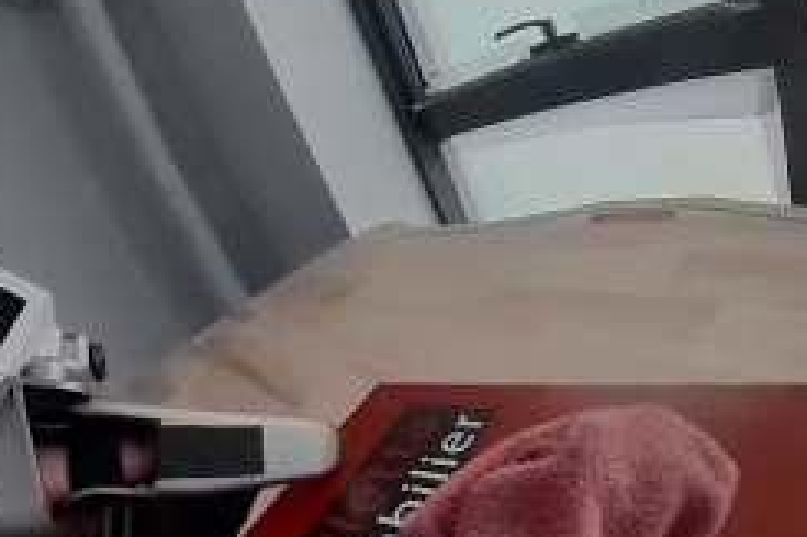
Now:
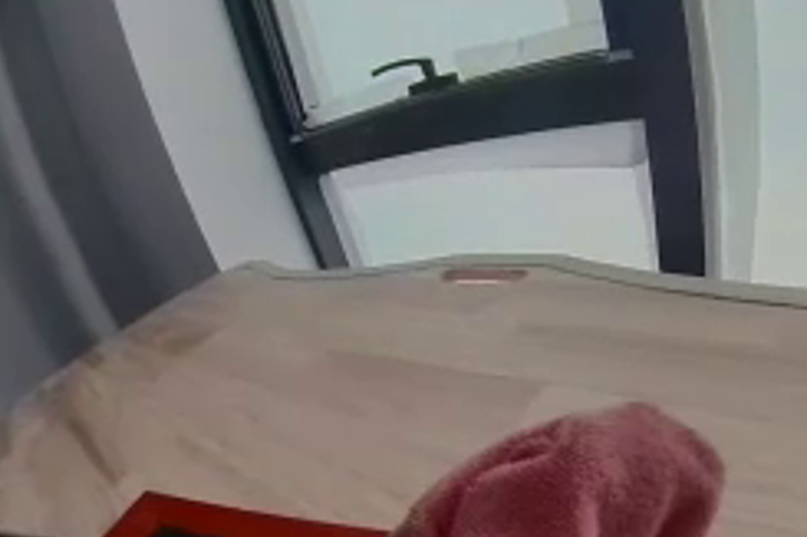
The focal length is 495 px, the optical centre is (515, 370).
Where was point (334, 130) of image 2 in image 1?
[455, 95]
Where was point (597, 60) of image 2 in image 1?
[722, 12]
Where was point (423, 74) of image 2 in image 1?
[544, 35]
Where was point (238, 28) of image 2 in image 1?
[355, 3]
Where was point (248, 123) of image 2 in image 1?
[370, 93]
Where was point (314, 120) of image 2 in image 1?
[435, 87]
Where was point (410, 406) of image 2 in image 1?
[591, 325]
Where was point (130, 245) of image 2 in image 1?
[256, 217]
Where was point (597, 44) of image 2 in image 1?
out of view
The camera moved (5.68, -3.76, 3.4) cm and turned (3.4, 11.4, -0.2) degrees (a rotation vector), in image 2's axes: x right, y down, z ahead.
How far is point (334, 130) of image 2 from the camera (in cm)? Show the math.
Match in image 1: (455, 95)
Lens distortion: too large to triangulate
Depth ≈ 101.1 cm
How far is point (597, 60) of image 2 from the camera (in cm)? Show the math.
Match in image 1: (722, 12)
Lens distortion: too large to triangulate
Depth ≈ 65.7 cm
